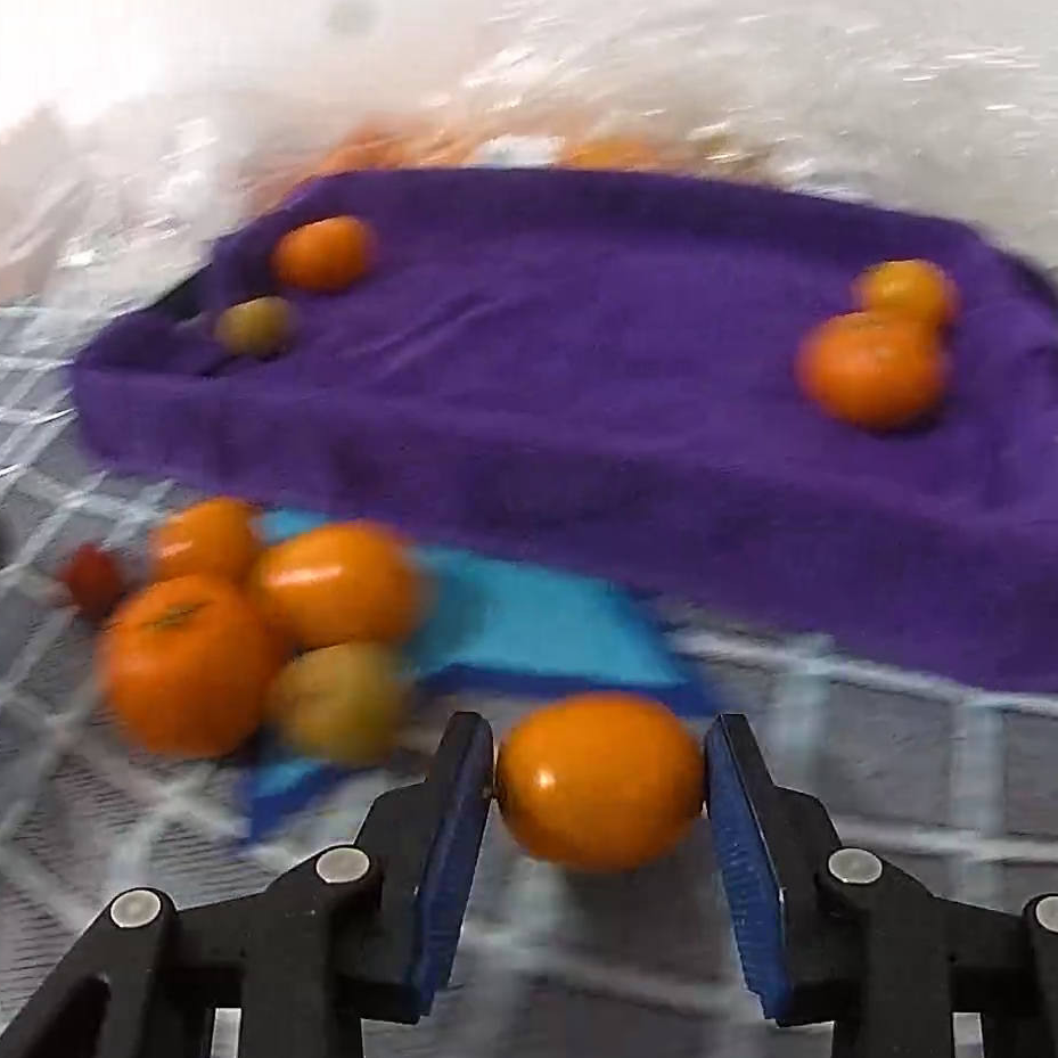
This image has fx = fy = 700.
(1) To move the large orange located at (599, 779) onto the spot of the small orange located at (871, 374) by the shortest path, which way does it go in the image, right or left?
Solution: right
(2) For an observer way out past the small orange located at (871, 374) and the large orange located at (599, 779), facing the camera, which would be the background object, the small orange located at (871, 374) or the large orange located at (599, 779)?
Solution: the large orange
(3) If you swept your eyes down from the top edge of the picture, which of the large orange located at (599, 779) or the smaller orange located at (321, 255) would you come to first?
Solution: the smaller orange
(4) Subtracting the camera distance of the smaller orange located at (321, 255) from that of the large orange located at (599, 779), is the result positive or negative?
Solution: negative
